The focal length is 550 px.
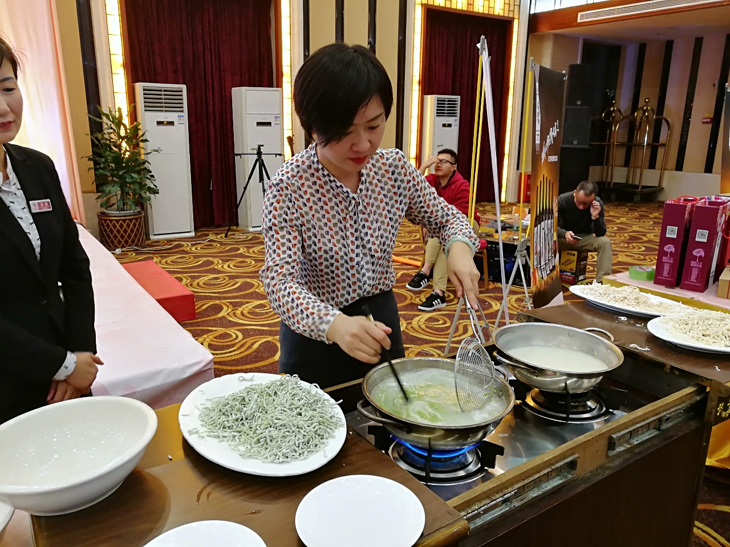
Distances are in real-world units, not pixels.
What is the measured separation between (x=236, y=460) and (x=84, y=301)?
0.78 metres

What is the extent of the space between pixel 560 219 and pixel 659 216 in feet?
14.2

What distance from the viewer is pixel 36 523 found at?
757 mm

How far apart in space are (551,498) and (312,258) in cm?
68

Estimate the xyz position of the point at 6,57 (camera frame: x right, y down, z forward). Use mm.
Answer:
(-757, -456, 1162)

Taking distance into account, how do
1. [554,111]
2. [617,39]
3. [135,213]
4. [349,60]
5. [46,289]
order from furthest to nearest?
[617,39]
[135,213]
[554,111]
[46,289]
[349,60]

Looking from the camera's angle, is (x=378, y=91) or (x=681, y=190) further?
(x=681, y=190)

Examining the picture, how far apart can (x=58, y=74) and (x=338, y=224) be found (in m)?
4.98

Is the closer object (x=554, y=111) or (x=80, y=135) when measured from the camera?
(x=554, y=111)

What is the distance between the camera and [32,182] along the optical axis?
127 centimetres

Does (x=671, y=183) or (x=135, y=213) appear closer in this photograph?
(x=135, y=213)

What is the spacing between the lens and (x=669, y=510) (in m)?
1.32

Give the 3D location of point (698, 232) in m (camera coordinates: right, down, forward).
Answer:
(1.43, -0.18, 2.36)

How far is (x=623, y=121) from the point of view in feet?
33.7

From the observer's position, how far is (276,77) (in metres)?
6.77

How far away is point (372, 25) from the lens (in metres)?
7.28

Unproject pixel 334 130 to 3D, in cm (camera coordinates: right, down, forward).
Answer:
(-6, -28, 107)

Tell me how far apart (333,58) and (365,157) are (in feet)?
0.67

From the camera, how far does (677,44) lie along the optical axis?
31.2ft

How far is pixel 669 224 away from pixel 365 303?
174cm

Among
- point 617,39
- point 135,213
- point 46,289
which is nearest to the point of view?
point 46,289

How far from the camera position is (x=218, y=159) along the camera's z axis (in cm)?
655

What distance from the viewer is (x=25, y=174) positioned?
1262mm
